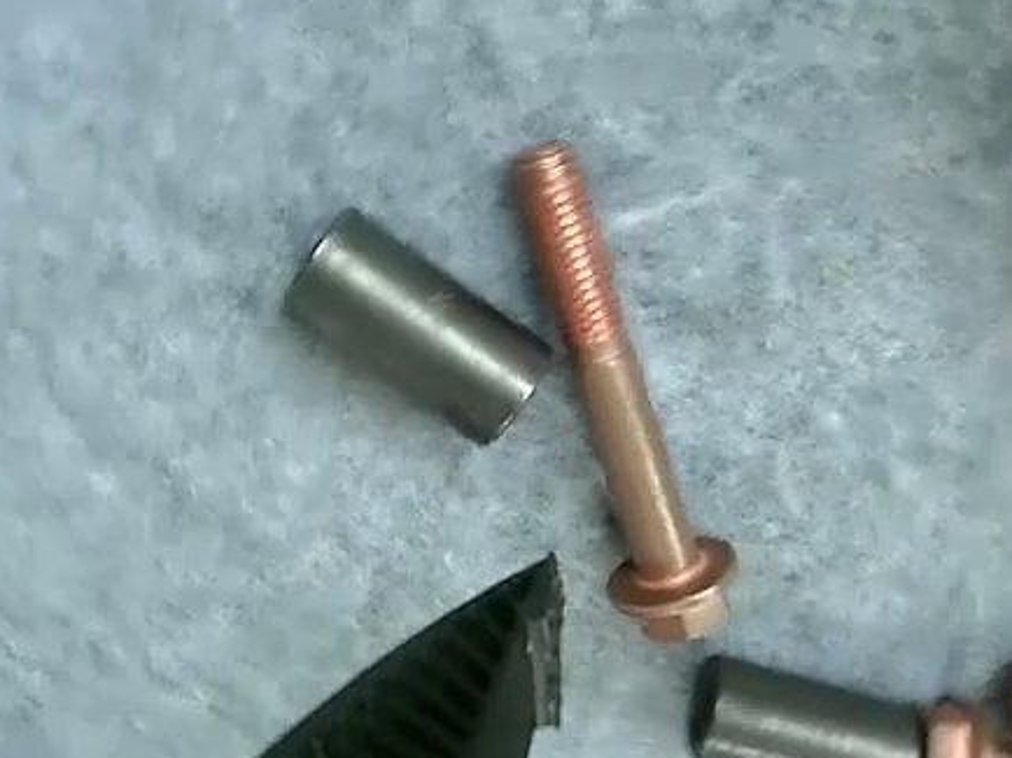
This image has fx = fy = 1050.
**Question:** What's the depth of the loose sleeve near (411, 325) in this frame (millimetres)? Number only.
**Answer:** 139

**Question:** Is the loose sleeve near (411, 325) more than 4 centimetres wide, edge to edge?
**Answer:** No.

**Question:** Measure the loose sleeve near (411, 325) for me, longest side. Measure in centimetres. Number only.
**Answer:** 3.4

